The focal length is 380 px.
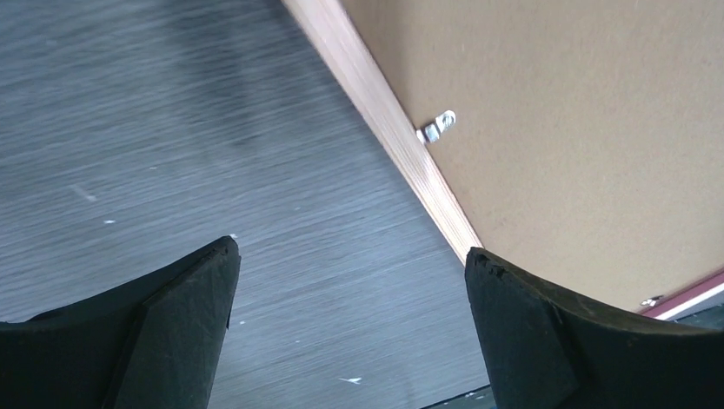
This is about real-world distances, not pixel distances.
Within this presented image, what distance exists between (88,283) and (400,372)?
0.807 feet

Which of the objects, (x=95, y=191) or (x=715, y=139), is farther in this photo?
(x=715, y=139)

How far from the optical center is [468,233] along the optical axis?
0.763ft

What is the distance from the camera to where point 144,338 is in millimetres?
83

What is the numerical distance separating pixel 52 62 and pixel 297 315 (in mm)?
183

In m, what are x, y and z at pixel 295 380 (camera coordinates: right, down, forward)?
(-0.052, 0.140, 0.296)

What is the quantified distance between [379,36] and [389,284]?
158 mm

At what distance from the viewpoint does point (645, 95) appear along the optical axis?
0.668ft

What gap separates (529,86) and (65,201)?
221 mm

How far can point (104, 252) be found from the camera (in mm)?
184

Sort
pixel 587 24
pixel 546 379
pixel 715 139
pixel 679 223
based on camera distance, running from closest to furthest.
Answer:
pixel 546 379 → pixel 587 24 → pixel 715 139 → pixel 679 223

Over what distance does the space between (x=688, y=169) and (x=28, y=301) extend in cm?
40.2

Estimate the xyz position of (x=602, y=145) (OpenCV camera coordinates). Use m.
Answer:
(0.141, -0.035, 0.219)

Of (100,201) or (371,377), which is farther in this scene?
(371,377)

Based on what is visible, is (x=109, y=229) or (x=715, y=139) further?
(x=715, y=139)

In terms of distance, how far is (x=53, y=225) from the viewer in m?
0.168

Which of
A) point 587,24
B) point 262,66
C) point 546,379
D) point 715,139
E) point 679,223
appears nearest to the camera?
point 546,379

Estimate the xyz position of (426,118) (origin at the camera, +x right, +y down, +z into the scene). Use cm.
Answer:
(3.1, -4.1, 18.0)

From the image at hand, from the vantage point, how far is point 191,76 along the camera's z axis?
5.72 inches

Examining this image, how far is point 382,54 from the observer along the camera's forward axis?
15.6 centimetres

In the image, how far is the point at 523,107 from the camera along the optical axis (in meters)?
0.190

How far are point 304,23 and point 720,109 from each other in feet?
0.815

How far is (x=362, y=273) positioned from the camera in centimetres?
23.9
